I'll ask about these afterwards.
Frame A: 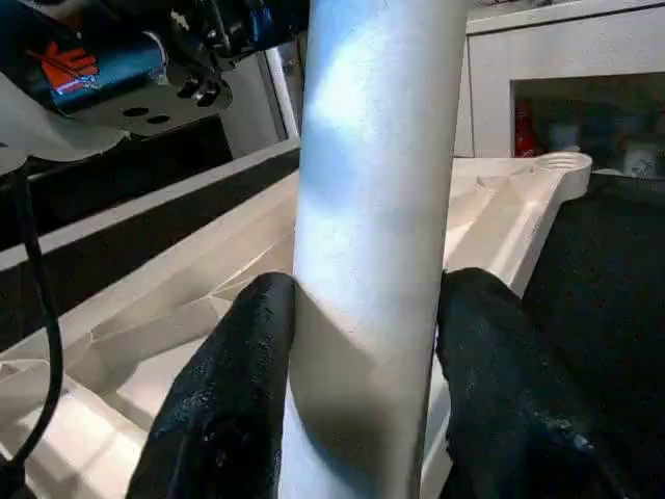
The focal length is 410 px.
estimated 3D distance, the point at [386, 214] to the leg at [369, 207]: 0.4 centimeters
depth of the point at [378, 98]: 9.5 centimeters
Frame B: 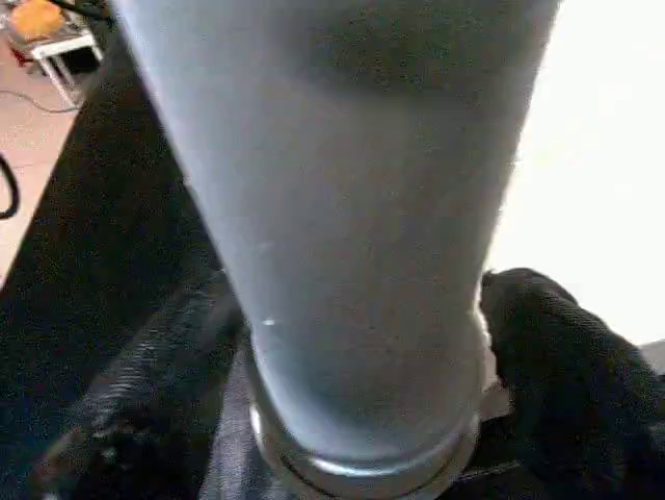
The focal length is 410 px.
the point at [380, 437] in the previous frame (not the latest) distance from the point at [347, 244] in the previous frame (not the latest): 4.9 centimeters
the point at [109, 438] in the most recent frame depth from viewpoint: 5.6 centimeters
